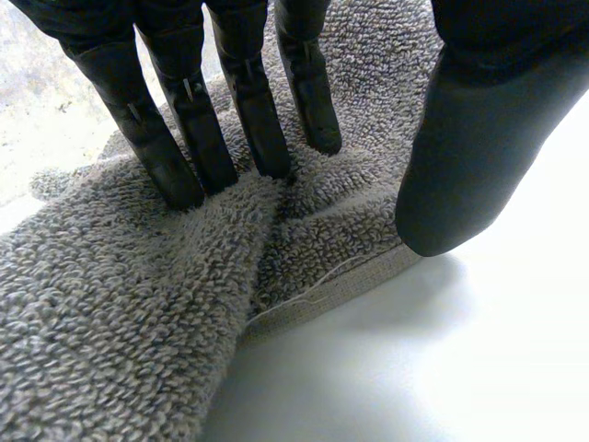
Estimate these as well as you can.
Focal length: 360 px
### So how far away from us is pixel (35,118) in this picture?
approx. 63.1 centimetres

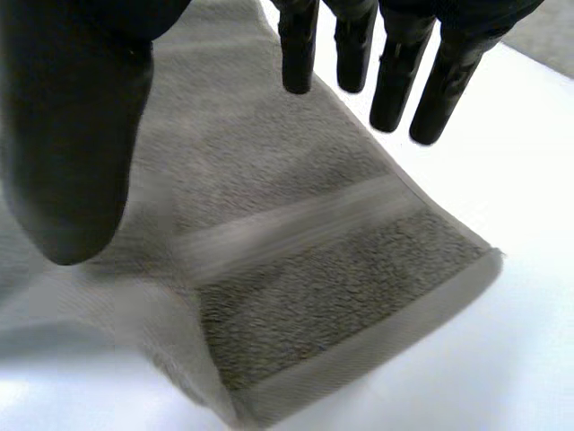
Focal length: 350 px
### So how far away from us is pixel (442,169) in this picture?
approx. 28.0 centimetres

